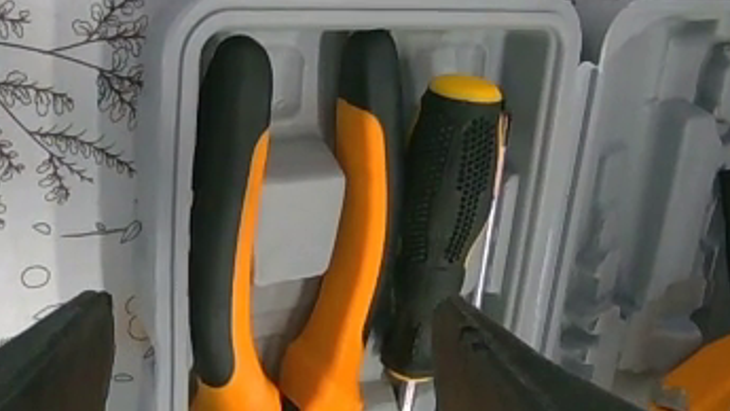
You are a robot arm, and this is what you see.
Would it be wrong to say the gripper is to the left of the tape measure in the wrist camera image? no
Annotating this image, I draw a line starting at the gripper and ending at the tape measure. Does it head right or left? right
